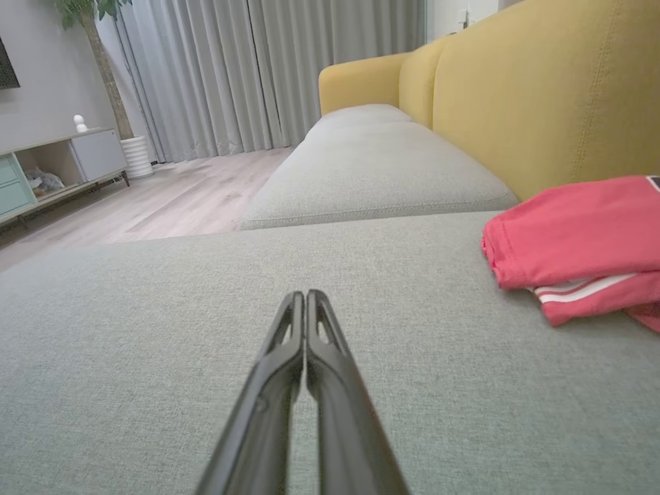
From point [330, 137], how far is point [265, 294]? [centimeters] About 112.8 centimeters.
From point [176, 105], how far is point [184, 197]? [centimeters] About 189.0 centimeters.
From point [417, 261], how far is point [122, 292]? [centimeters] About 31.0 centimeters.
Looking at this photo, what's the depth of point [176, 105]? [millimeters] It's 3635 millimeters away.
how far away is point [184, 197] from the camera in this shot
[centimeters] I'd say 231.0 centimeters.
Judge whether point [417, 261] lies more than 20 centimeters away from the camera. yes
